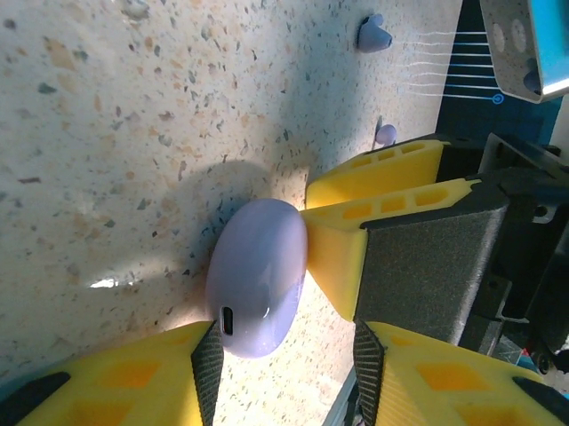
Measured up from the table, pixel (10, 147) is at 0.0 centimeters.
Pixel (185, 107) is 0.0 centimeters above the table.
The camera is 6.2 centimeters above the table.
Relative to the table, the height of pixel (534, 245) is 8.5 centimeters.
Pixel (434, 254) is 6.0 centimeters above the table.
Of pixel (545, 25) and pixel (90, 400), pixel (90, 400) is lower.
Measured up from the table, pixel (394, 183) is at 3.6 centimeters.
